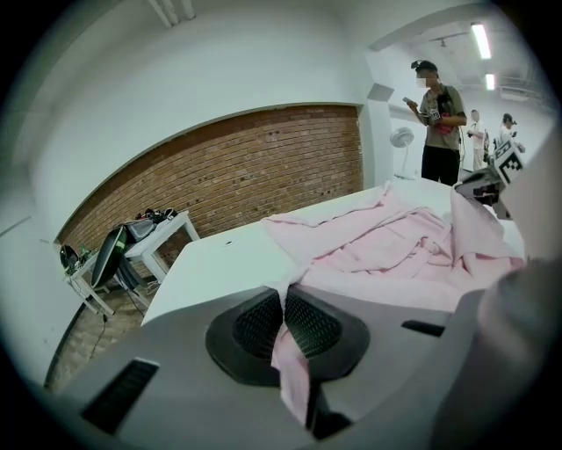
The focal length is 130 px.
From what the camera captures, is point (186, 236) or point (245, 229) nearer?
point (245, 229)

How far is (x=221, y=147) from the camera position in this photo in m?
1.058

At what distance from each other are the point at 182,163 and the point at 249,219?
87.5 centimetres

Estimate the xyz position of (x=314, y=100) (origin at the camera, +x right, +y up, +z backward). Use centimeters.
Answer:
(31.3, 114.2, -97.7)

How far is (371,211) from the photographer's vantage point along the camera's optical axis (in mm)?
333

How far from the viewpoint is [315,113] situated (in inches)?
44.68

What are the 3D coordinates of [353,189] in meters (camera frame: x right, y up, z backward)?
(0.954, 0.425, -1.616)

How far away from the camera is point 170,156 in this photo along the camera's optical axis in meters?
0.946

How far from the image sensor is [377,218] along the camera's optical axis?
29.6cm

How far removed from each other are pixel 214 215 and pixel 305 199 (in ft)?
3.279

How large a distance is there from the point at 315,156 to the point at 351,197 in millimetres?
1053

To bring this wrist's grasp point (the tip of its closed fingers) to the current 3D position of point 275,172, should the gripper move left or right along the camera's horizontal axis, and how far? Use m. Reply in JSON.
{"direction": "left", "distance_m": 0.072}

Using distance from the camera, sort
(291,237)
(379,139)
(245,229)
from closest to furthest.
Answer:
(291,237), (245,229), (379,139)

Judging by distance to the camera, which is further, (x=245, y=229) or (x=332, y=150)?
(x=332, y=150)

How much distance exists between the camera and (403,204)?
32.7cm

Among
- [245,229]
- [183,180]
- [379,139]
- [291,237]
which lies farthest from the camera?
[379,139]

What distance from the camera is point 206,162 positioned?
107.2cm

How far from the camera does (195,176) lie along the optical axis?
1.088 metres

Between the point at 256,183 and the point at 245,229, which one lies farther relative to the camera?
the point at 256,183

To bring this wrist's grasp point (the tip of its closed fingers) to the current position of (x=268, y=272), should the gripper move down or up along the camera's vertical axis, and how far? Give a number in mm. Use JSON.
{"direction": "down", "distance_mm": 48}

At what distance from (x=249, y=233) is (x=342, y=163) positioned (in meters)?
1.500

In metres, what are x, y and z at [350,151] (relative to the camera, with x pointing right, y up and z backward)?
(0.837, 0.846, -1.395)

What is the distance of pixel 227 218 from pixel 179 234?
58.7 centimetres

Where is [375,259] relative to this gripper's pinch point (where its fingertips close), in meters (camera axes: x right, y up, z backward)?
(0.155, -0.013, -0.088)

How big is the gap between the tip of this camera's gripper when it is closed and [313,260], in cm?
13.6

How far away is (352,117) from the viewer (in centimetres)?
122.5

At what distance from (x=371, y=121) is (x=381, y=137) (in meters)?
0.242
